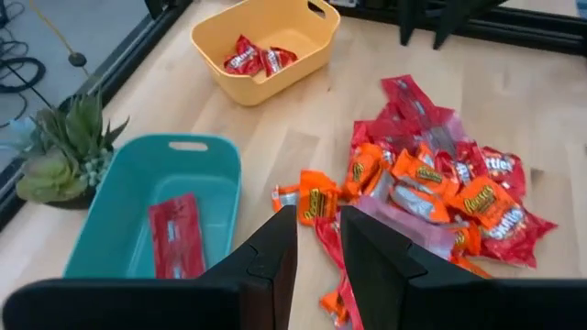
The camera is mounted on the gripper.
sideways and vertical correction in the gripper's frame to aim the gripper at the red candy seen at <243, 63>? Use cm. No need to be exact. 10 cm left; 5 cm up
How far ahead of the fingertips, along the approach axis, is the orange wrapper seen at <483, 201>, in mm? 213 mm
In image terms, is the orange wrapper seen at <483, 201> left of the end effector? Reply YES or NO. NO
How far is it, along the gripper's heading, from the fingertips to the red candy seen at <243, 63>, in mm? 417 mm
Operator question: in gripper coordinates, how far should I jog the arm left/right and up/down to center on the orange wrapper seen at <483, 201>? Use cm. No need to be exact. 21 cm right; 10 cm down
